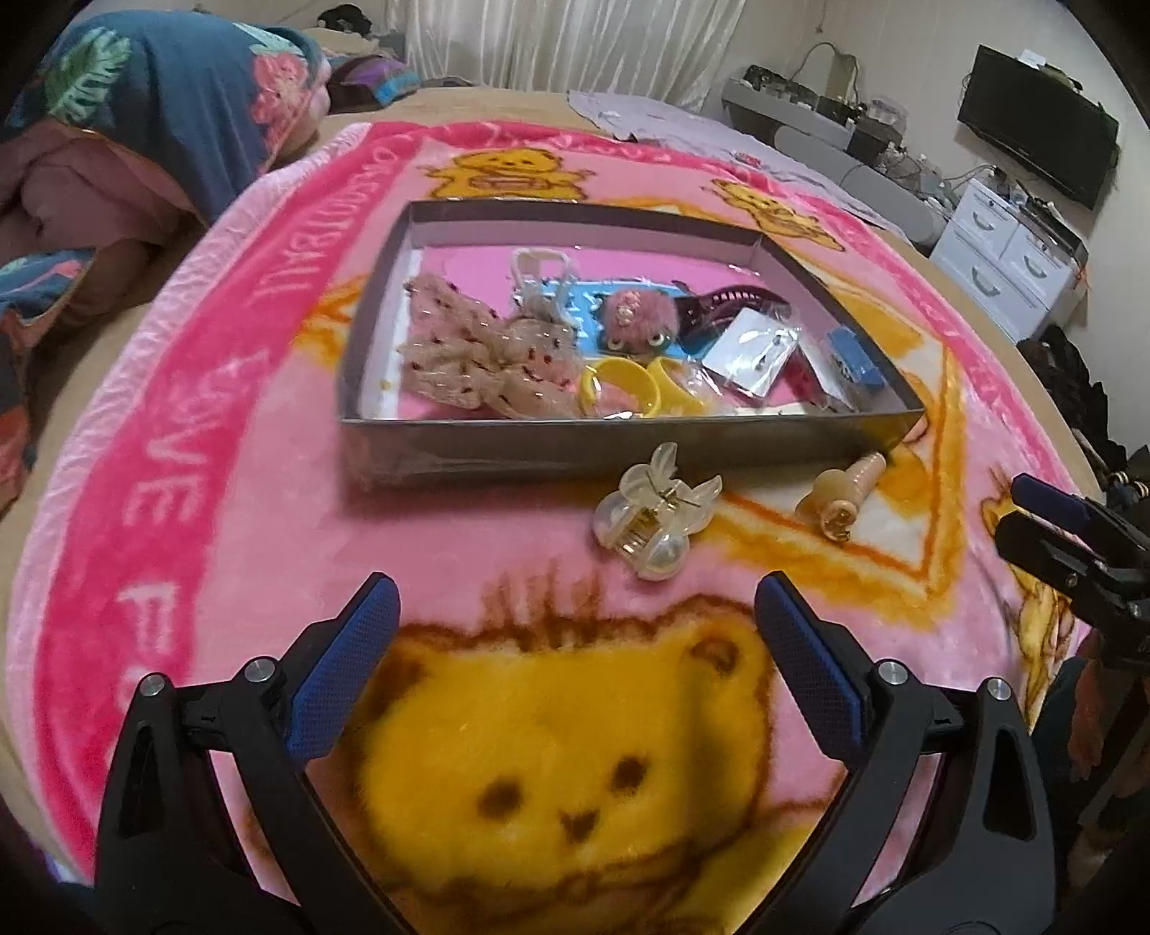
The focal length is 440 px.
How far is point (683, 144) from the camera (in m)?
0.666
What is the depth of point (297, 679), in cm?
6.3
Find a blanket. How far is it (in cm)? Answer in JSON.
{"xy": [237, 504], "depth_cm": 14.4}
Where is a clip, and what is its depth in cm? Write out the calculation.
Pixel: (650, 522)
Endpoints: (618, 483), (691, 536)
Span in the image = √((691 − 618)² + (536 − 483)²) = 90 px
Physical span ≈ 3.2 cm
Distance = focal length × physical span ÷ span in the image = 440 × 3.2 ÷ 90 = 15.6 cm
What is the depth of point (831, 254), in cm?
46.3
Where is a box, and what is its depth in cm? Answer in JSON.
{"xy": [575, 447], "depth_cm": 15.9}
